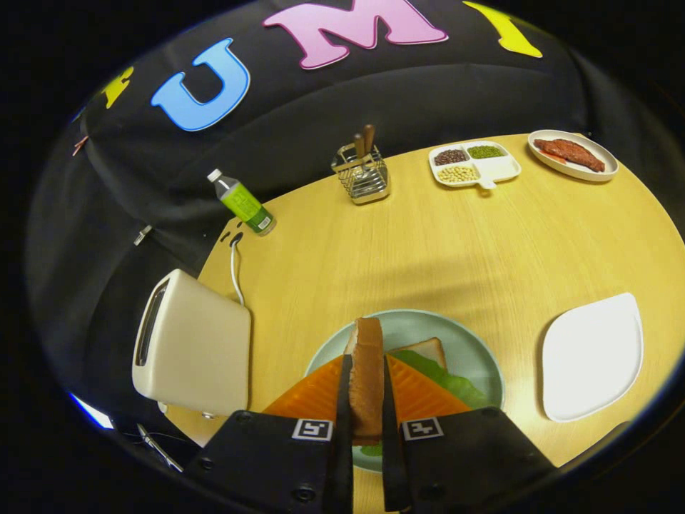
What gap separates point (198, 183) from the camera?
667mm

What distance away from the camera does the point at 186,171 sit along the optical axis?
24.36 inches

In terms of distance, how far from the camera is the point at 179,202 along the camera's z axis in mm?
737

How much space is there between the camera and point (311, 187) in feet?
2.04

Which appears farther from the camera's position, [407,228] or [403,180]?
[403,180]

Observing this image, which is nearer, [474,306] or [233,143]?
[474,306]

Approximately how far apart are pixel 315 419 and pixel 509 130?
72.7 centimetres

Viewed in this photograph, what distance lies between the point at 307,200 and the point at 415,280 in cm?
39.6

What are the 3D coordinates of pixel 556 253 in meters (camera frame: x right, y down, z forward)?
(0.251, -0.008, 0.191)

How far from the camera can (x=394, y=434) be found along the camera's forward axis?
0.197 ft

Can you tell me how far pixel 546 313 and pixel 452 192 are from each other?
0.864 ft

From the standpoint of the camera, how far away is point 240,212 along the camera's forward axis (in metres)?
0.51

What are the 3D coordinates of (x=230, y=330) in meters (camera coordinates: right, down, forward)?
(-0.166, 0.118, 0.296)

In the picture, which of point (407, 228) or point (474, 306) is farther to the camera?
point (407, 228)

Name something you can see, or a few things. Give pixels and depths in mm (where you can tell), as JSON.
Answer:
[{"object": "green drink bottle", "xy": [242, 204], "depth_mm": 493}, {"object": "bread slice", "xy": [432, 350], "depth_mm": 183}, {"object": "white cord", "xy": [232, 260]}, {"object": "pale green plate", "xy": [477, 350], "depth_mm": 172}, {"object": "cream toaster", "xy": [194, 350], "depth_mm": 223}, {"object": "wire utensil holder", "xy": [362, 175]}]

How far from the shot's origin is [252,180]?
2.179 ft

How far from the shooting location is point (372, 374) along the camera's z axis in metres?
0.11

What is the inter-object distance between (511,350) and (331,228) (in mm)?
366
